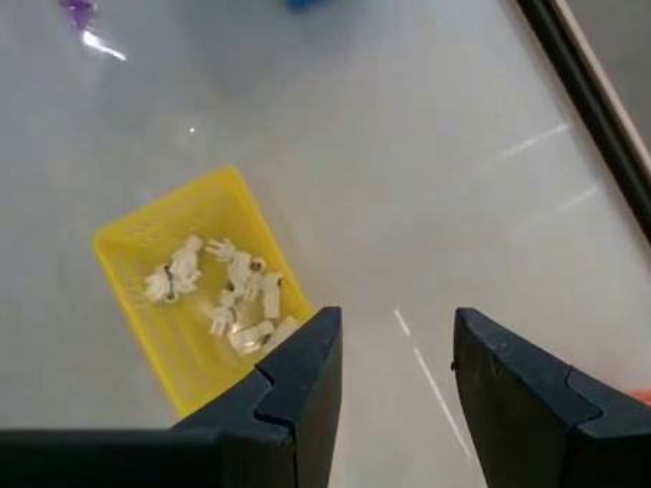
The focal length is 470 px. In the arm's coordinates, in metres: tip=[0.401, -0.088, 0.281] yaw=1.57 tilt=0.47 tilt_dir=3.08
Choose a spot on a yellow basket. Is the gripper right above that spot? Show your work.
Yellow basket: at (138, 307)
Where the gripper would land: (365, 315)
Error right in the image ≈ -0.163 m
Error up in the image ≈ 0.005 m
Image right, in the arm's axes = (cos(yaw), sin(yaw)) = (cos(1.57), sin(1.57)) = (0.001, 1.000)
Image up, in the arm's axes = (-sin(yaw), cos(yaw)) = (-1.000, 0.001)
Move = error right · image right + error up · image up = -0.163 · (0.001, 1.000) + 0.005 · (-1.000, 0.001) = (-0.005, -0.163) m
New position = tip + move = (0.401, -0.088) + (-0.005, -0.163) = (0.396, -0.251) m
Distance to move = √((-0.005)² + (-0.163)²) = 0.163 m
Lined up (within 0.02 m)? 0.163 ≥ 0.02, so no
